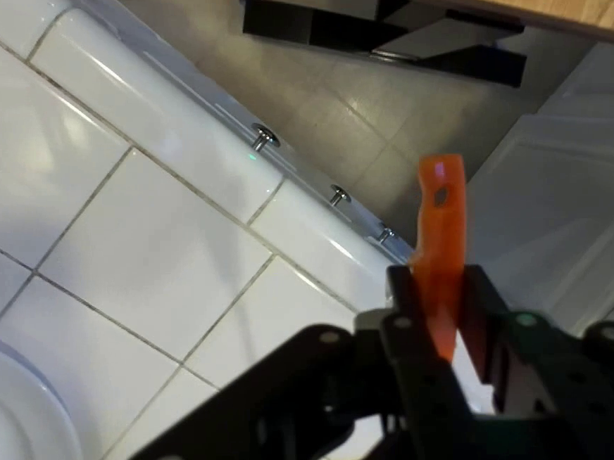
Operator: Which one is more distant from the lens: the point at (42, 264) or the handle seen at (441, 221)?
Robot: the point at (42, 264)
Operator: With the point at (448, 342) as zero, what's the depth of the point at (113, 69)?
Robot: 158 millimetres
Operator: Please tell me the depth of the point at (412, 408) as seen from the camera.
Robot: 88 millimetres
Operator: Compute the depth of the point at (82, 278) in camera coordinates.
Robot: 342 millimetres
Operator: How far apart, point to point, are the handle seen at (441, 221) and the point at (448, 342)?
Robot: 38 millimetres
Operator: what depth is the point at (412, 314) at
Robot: 132 millimetres
Operator: How far is the point at (34, 183) from me, looking through this camera?
Robot: 326 millimetres
